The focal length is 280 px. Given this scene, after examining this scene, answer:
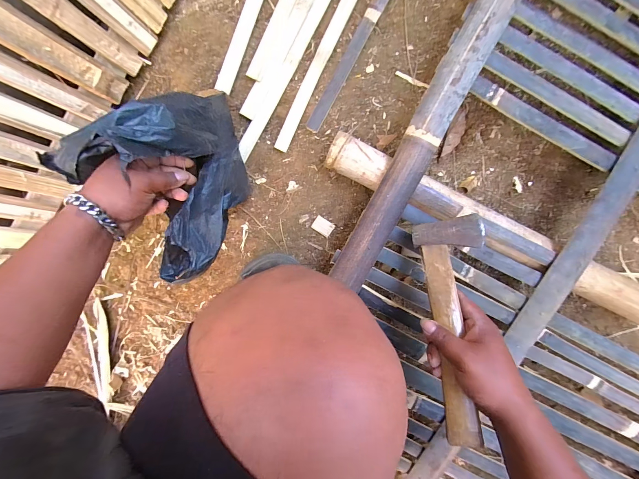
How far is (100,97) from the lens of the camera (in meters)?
0.42

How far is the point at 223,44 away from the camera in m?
0.46

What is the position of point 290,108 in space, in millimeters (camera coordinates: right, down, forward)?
(-48, -219, 470)

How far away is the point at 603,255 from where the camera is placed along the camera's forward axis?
0.49 meters

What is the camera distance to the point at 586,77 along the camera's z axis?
1.266 ft

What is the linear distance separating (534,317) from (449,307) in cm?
18.4

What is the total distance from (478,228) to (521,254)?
12.4 cm

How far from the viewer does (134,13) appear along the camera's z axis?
401 millimetres

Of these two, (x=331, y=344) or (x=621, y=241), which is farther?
(x=621, y=241)

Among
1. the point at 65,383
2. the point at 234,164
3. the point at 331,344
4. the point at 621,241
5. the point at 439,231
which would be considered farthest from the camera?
the point at 65,383

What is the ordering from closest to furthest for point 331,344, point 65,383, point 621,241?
point 331,344, point 621,241, point 65,383

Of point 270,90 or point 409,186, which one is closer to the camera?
point 409,186

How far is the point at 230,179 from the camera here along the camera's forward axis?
1.338 ft

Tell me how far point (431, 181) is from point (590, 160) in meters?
0.22

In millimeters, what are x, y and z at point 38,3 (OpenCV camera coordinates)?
(-328, -276, 328)

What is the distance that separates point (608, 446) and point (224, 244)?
29.32 inches

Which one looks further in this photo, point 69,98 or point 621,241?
point 621,241

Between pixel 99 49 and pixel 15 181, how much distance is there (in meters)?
0.22

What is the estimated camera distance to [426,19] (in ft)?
1.49

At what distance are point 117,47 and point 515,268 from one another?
26.74 inches

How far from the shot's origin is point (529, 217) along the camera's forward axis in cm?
48.6

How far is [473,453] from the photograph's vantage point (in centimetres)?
49.6

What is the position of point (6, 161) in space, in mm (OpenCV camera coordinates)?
(-427, -107, 384)
